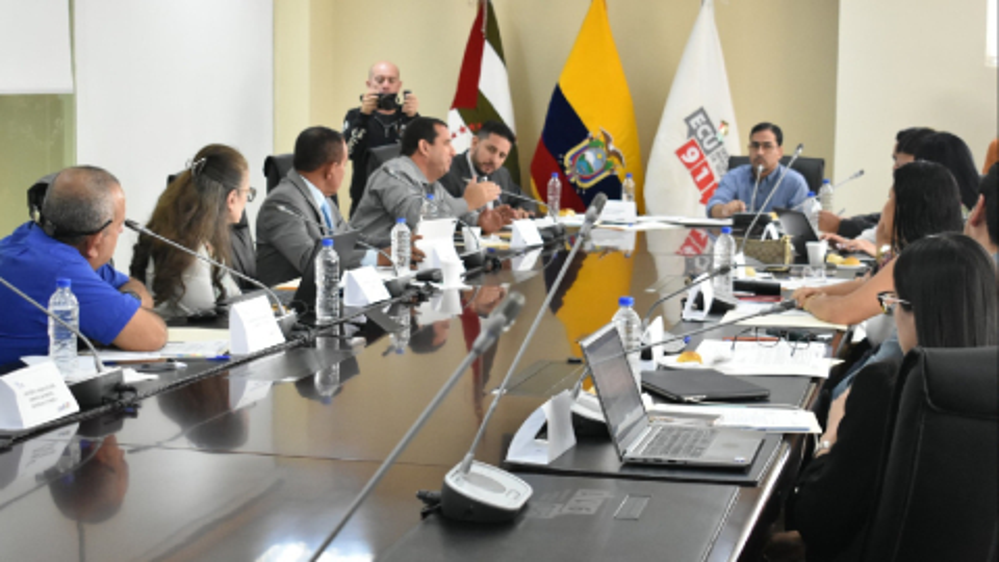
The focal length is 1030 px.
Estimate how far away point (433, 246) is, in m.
3.582
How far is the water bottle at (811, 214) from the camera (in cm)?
505.5
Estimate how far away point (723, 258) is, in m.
3.492
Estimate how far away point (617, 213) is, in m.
5.602
